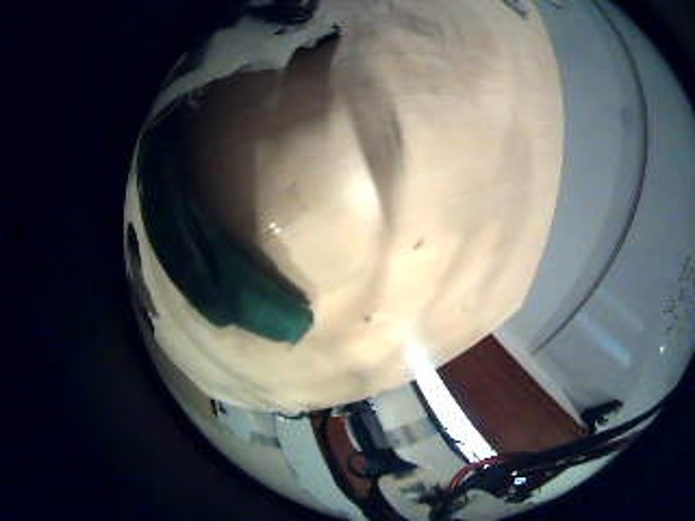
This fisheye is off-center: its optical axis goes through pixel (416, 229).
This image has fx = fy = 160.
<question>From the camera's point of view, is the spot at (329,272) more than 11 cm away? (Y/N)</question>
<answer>N</answer>
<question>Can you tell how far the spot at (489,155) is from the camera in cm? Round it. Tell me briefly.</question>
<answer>Approximately 9 cm.</answer>
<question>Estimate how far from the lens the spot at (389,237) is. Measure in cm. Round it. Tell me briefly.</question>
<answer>About 9 cm.</answer>
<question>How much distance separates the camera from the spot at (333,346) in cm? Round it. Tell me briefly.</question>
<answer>Roughly 10 cm from the viewpoint.</answer>
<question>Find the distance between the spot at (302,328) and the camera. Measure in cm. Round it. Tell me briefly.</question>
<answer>Somewhere near 6 cm.</answer>
